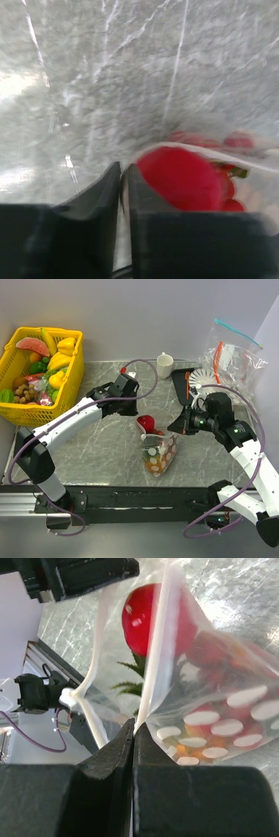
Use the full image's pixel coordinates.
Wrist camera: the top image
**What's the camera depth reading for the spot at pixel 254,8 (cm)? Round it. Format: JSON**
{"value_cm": 35}

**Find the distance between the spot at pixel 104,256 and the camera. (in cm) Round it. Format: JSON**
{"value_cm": 6}

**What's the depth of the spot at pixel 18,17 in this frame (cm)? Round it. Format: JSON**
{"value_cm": 26}

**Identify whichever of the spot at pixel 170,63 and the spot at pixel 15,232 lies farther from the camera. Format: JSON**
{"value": "spot at pixel 170,63"}

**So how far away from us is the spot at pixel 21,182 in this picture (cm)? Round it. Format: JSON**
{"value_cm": 30}

